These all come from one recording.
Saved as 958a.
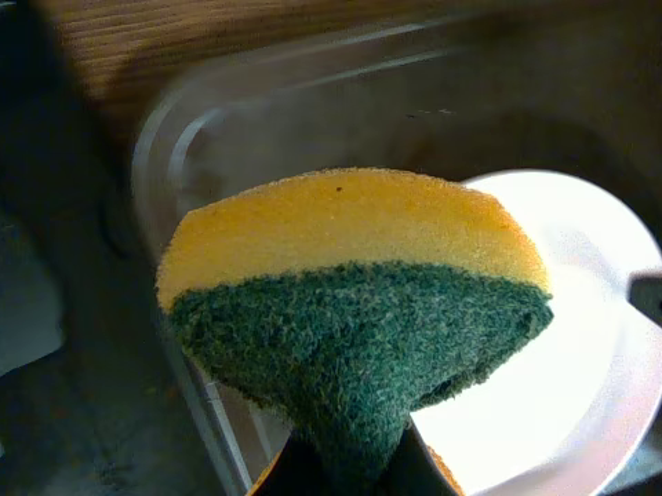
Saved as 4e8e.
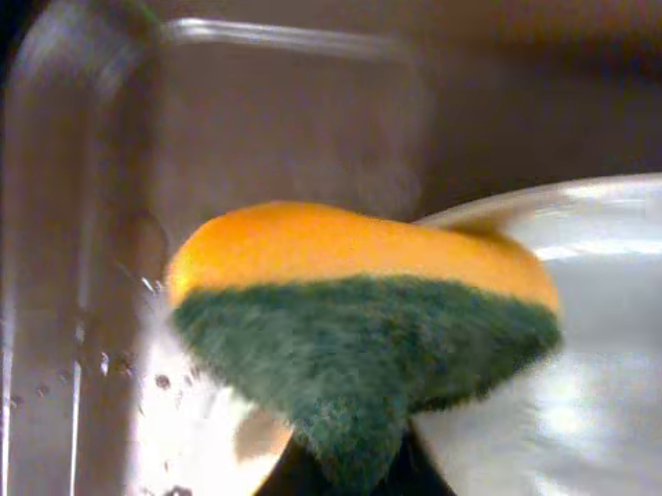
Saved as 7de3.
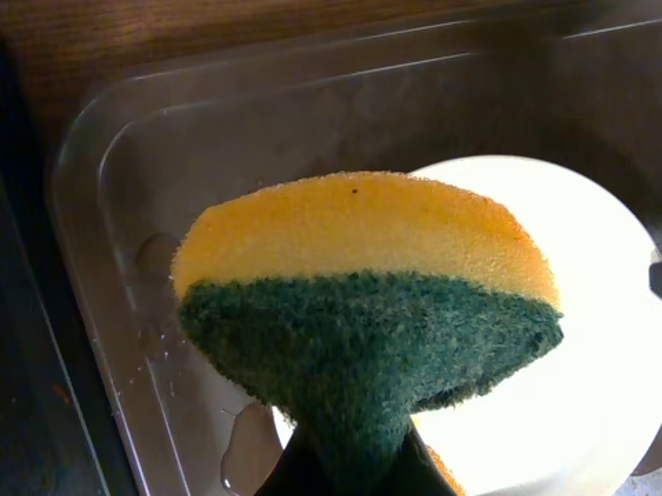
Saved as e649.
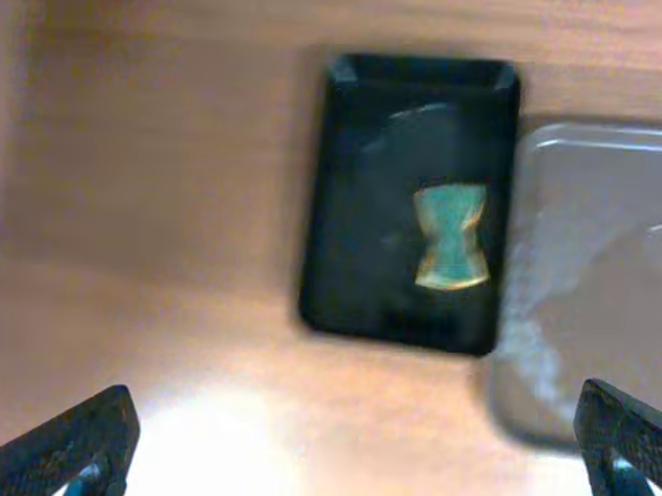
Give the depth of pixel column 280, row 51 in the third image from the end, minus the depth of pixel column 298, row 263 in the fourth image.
-14 in
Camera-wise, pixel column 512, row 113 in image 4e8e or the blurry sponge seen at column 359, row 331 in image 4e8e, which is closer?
The blurry sponge seen at column 359, row 331 in image 4e8e
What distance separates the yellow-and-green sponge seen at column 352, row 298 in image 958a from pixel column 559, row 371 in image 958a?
Approximately 9 in
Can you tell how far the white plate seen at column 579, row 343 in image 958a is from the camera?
Approximately 9 in
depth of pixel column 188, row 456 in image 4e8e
Approximately 5 in
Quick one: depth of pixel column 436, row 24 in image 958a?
Approximately 7 in
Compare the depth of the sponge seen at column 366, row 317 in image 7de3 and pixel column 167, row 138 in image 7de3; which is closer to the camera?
The sponge seen at column 366, row 317 in image 7de3
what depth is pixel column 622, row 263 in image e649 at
Approximately 15 in
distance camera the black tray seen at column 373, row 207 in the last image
Approximately 17 in
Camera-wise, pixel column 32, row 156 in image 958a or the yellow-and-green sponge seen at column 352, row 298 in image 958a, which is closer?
The yellow-and-green sponge seen at column 352, row 298 in image 958a
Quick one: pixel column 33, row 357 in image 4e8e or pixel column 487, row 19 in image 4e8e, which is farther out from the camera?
Pixel column 33, row 357 in image 4e8e
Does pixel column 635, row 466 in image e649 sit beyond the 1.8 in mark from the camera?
Yes
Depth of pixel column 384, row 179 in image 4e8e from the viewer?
Approximately 4 in
